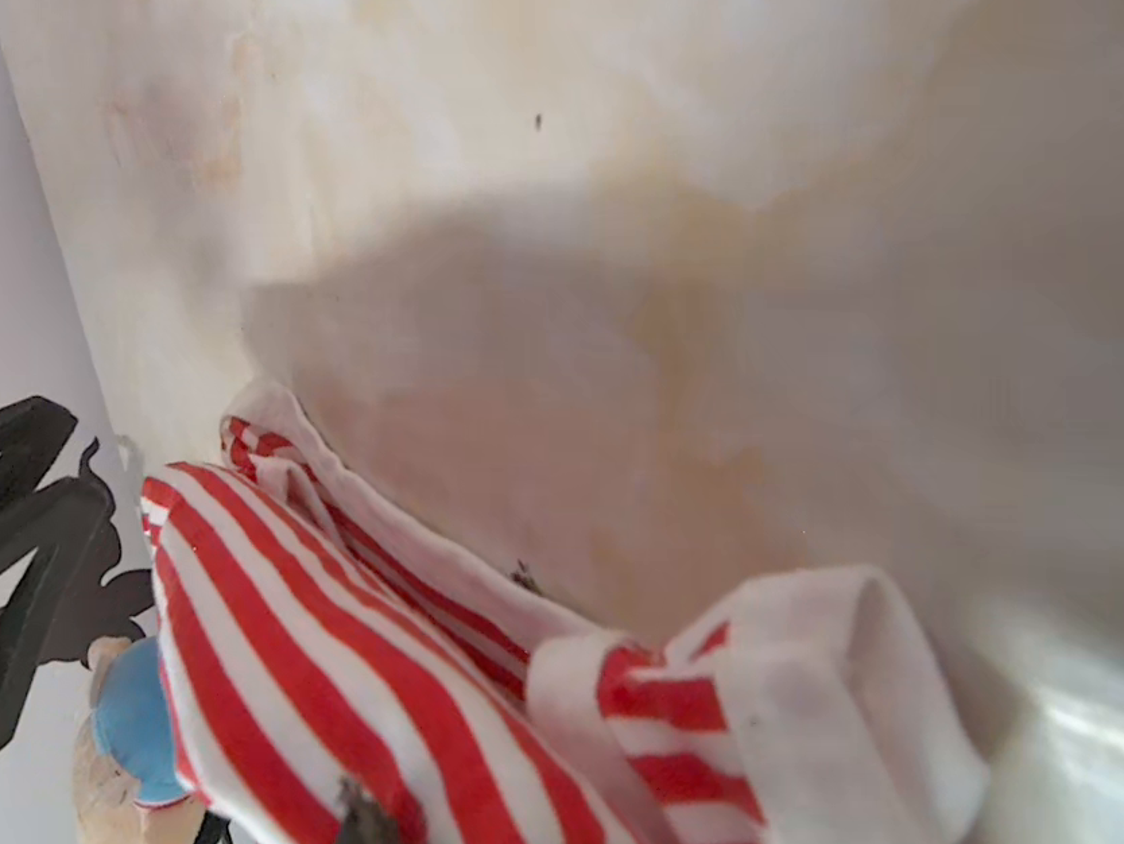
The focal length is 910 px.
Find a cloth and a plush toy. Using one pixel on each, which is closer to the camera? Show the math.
Cloth: at (736, 784), depth ≈ 9.6 cm
Plush toy: at (134, 806), depth ≈ 52.1 cm
Compare the depths: 9.6 < 52.1
Answer: cloth
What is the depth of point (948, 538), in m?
0.085
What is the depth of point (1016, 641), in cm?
8.2
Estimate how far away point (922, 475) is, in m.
0.086
